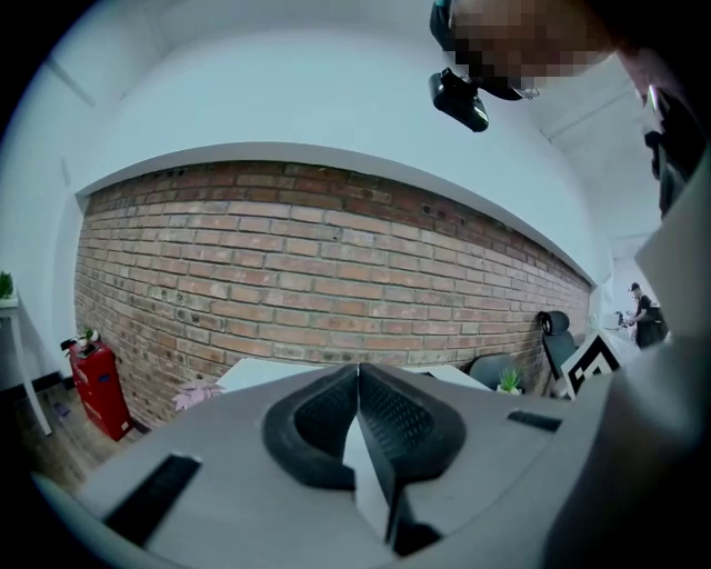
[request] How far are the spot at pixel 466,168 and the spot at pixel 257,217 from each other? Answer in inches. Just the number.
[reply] 30.7
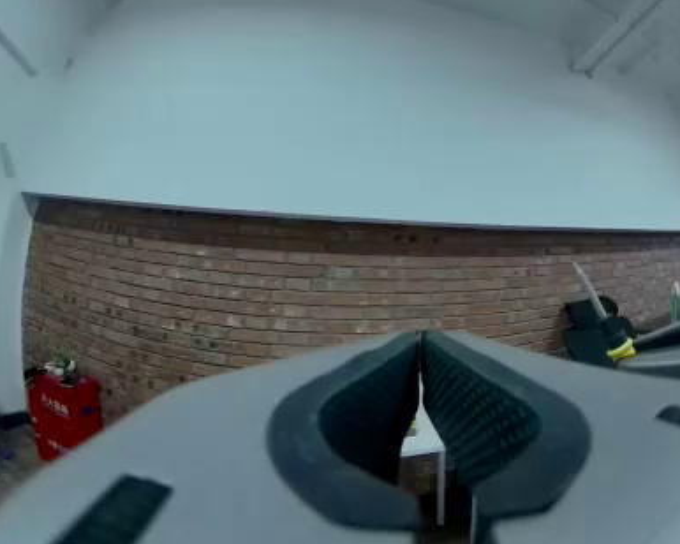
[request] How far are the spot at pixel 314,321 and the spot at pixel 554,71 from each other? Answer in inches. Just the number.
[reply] 89.2
